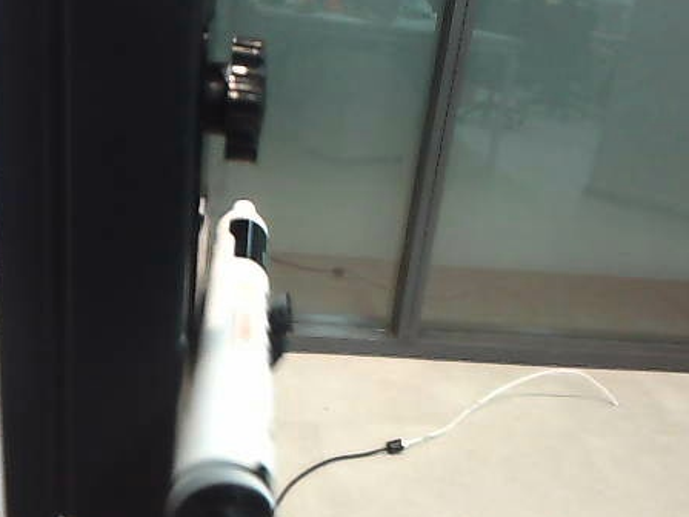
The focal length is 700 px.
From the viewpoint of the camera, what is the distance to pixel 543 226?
6.085 ft

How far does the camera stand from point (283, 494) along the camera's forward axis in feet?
4.557

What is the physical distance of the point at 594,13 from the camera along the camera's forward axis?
1636 millimetres

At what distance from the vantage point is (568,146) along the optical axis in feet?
5.798

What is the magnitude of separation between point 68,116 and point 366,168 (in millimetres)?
1661

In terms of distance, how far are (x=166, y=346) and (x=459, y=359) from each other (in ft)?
6.209

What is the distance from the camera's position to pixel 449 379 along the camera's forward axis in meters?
1.887

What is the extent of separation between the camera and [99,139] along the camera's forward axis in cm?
11.2

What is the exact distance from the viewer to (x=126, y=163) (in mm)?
113

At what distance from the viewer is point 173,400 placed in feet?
0.427

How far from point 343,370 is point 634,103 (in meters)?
0.991

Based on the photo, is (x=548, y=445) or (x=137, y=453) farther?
(x=548, y=445)

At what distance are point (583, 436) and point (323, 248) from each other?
0.799 metres

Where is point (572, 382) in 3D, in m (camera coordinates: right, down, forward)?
(0.634, 0.344, 1.958)

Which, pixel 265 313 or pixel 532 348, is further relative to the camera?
pixel 532 348

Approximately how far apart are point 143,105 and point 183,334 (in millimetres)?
42

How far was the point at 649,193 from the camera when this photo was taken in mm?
1840

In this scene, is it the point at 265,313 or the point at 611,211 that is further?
the point at 611,211

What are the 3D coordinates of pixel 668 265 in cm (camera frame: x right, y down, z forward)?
(88.3, 1.9, 193.5)

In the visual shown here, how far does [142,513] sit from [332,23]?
5.192 ft

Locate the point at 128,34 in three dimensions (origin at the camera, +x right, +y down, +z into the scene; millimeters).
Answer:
(-33, -34, 107)
